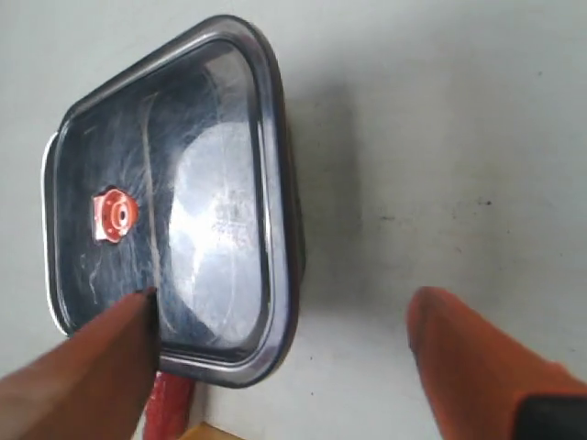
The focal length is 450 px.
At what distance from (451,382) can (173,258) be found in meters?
0.151

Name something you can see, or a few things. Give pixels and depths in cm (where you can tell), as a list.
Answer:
- sausage (167, 411): 31.3 cm
- cheese (206, 433)
- lid (175, 196): 21.7 cm

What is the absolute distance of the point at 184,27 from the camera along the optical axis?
0.342 m

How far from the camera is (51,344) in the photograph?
0.497 metres

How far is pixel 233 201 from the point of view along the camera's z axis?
0.624 feet

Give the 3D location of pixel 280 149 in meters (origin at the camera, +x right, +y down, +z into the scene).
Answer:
(-0.005, -0.020, 0.175)

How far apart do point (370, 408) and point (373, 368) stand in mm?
20

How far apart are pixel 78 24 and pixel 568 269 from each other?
482mm

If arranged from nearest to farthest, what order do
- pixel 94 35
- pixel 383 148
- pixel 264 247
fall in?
pixel 264 247, pixel 383 148, pixel 94 35

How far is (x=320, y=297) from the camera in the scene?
0.830ft

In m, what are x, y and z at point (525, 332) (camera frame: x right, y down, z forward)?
(0.094, 0.053, 0.185)

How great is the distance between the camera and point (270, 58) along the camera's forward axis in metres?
0.182

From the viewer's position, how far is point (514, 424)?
0.073 meters

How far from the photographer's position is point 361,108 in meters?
0.238

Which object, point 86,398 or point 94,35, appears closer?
point 86,398

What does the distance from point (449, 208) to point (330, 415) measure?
0.131 m

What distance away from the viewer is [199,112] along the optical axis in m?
0.208
